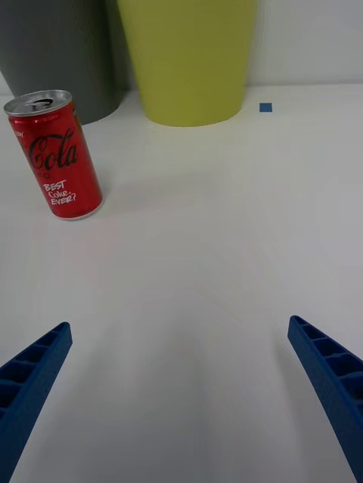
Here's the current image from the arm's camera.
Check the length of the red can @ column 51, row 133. 10.8 centimeters.
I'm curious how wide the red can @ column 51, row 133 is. 4.9 centimeters.
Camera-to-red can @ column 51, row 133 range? 22.2 centimeters.
